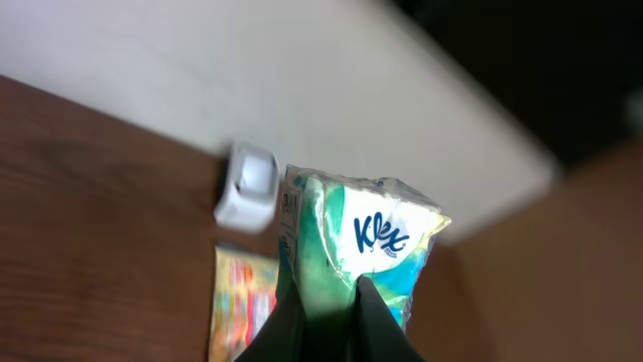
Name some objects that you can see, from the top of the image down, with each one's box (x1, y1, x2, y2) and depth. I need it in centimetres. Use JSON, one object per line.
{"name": "colorful snack packet", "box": [277, 165, 451, 356], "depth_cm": 8.0}
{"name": "colorful snack packet", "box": [209, 246, 278, 362], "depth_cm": 46.1}

